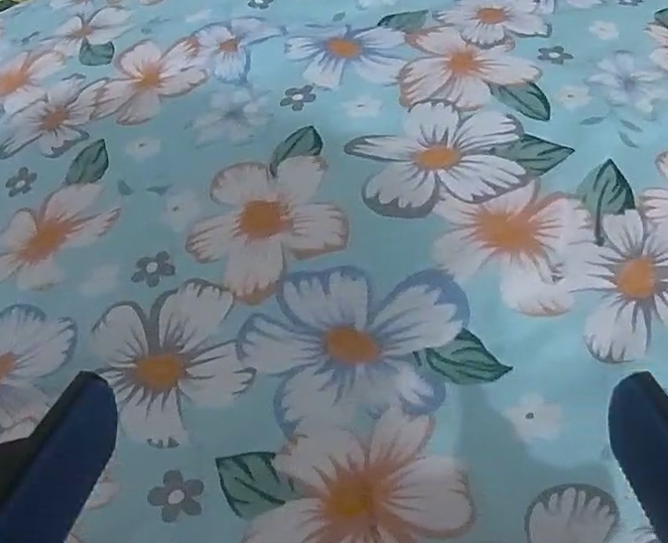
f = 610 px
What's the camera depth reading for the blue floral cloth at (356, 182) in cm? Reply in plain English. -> It's 25.0 cm away.
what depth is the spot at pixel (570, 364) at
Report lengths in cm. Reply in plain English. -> Roughly 18.6 cm from the viewpoint.
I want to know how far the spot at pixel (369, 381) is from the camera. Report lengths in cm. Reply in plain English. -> 19.4 cm from the camera.
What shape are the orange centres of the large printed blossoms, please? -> They are roughly round.
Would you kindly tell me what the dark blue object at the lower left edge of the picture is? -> It appears to be one of the gripper's fingers.
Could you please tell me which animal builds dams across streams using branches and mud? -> The beaver
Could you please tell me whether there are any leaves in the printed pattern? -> Yes, there are green leaves in the printed pattern.
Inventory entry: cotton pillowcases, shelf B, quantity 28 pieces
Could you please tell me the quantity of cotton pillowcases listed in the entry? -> 28 pieces
